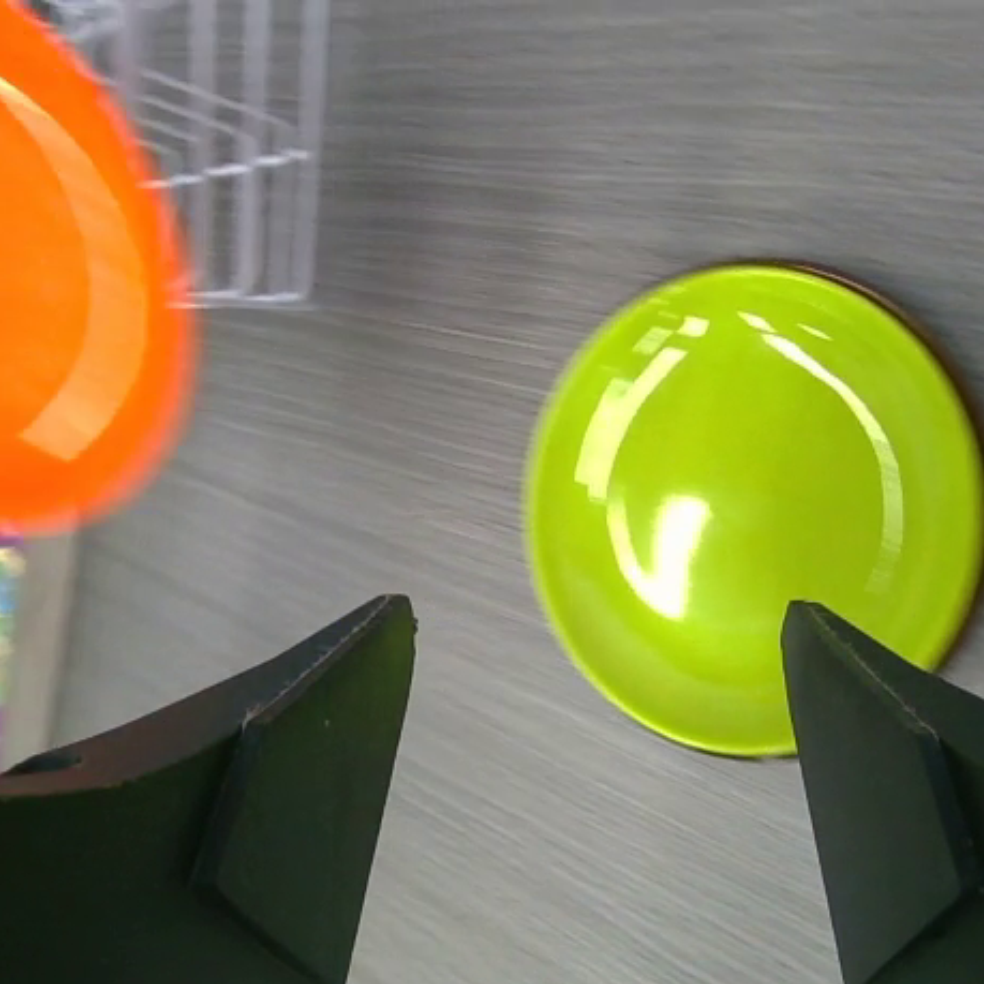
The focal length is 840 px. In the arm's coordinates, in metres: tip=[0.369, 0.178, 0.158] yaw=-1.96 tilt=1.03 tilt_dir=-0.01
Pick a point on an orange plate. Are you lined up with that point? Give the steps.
Orange plate: at (56, 337)
Spot straight below the gripper: (829, 587)
Offset right in the image ≈ -0.167 m
Offset up in the image ≈ 0.069 m
Image right, in the arm's axes = (cos(yaw), sin(yaw)) = (cos(-1.96), sin(-1.96)) = (-0.379, -0.925)
Image up, in the arm's axes = (-sin(yaw), cos(yaw)) = (0.925, -0.379)
Move = offset right * image right + offset up * image up = -0.167 * (-0.379, -0.925) + 0.069 * (0.925, -0.379) = (0.127, 0.128) m
Target = tip + move = (0.369, 0.178) + (0.127, 0.128) = (0.496, 0.306) m
Distance to move = sqrt(0.127^2 + 0.128^2) = 0.180 m
Lined up (within 0.02 m)? 0.180 >= 0.02, so no
